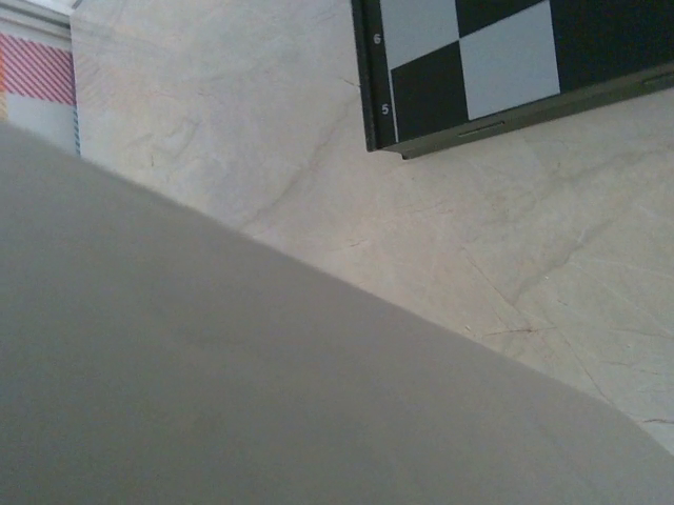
Depth-wise, of the spot at pixel 482,76 and the spot at pixel 359,40, the nearer is the spot at pixel 482,76.
A straight line from the spot at pixel 665,296 to the spot at pixel 580,64 would be 110 mm long.
The spot at pixel 258,188 is at a depth of 362 mm.
Looking at the spot at pixel 580,64 and the spot at pixel 441,284, what sits nearer the lens is the spot at pixel 580,64.
The z-distance from the camera to the spot at pixel 556,300 is 215 mm.
The spot at pixel 665,296 sits 186 mm from the camera.
